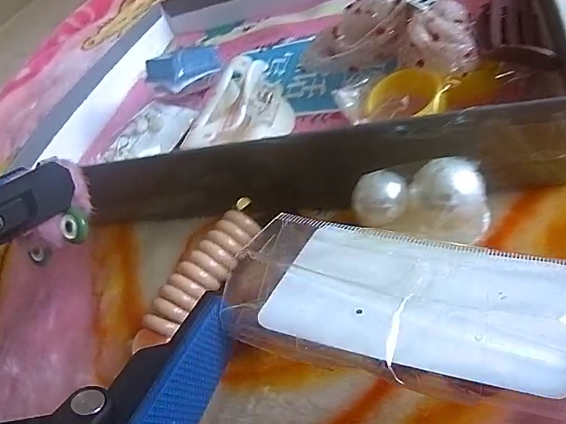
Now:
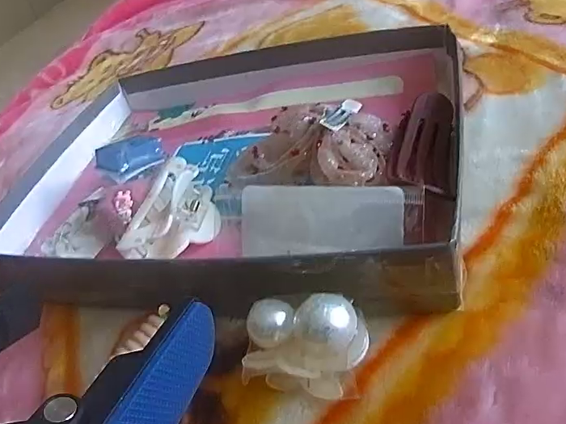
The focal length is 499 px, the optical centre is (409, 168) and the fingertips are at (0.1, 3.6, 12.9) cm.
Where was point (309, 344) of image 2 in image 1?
[432, 215]
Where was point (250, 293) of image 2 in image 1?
[350, 172]
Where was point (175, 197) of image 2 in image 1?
[246, 89]
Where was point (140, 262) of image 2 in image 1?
[217, 148]
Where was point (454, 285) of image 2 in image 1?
out of view
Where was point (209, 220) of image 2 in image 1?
[282, 114]
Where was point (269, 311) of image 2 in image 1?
[381, 182]
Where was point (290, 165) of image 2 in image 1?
[373, 46]
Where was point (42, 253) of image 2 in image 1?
[97, 163]
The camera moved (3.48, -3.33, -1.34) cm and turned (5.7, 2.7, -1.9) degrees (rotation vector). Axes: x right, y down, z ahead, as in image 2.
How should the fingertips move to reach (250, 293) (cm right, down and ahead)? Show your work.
In image 1: (350, 172)
Lens distortion: too large to triangulate
Depth ≈ 19.5 cm
Right of the camera ≈ -6.6 cm
Down from the camera ≈ 5.2 cm
From the fingertips = (right, down, depth) - fingertips = (-6.6, 5.2, 19.5) - (0.1, 3.6, 12.9) = (-6.7, 1.6, 6.6) cm
Would the fingertips close on that exact spot? no
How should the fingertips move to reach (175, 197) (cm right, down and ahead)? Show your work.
In image 1: (246, 89)
Lens distortion: too large to triangulate
Depth ≈ 23.6 cm
Right of the camera ≈ -12.1 cm
Down from the camera ≈ 1.5 cm
From the fingertips = (right, down, depth) - fingertips = (-12.1, 1.5, 23.6) - (0.1, 3.6, 12.9) = (-12.2, -2.1, 10.7) cm
Would the fingertips close on that exact spot? no
